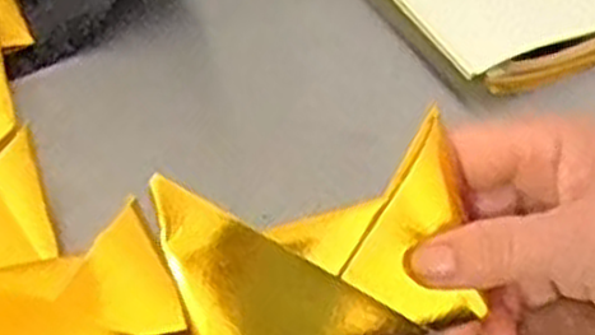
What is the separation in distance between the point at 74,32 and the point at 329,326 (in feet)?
0.949

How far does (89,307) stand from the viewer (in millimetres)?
395

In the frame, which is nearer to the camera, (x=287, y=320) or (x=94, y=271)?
(x=287, y=320)

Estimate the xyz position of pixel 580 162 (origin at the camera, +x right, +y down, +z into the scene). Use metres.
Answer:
(0.094, -0.002, 0.332)

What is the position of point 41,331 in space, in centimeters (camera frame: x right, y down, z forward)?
(-9.6, 6.2, 38.9)

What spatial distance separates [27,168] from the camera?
440 mm

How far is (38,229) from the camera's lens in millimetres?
433

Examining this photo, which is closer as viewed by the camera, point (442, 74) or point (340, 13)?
point (442, 74)

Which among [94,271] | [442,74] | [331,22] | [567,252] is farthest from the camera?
[331,22]

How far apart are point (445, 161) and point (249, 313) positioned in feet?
0.285

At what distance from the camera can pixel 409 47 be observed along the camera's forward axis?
0.533 m

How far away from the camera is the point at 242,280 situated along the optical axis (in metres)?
0.326

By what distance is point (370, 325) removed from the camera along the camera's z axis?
0.329 meters

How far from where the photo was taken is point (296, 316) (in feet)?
1.075

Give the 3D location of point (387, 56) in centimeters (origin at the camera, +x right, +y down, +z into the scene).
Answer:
(4.8, -5.9, 53.8)

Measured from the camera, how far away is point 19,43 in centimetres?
54.3

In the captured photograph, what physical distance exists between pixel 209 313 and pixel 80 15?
0.277 meters

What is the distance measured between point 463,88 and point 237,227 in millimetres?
201

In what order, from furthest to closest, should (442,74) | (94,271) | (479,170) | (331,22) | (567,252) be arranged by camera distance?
1. (331,22)
2. (442,74)
3. (94,271)
4. (479,170)
5. (567,252)

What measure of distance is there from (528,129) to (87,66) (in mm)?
283

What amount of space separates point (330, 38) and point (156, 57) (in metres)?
0.095

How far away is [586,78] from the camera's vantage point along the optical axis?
1.563 feet

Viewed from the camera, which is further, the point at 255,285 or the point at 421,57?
the point at 421,57
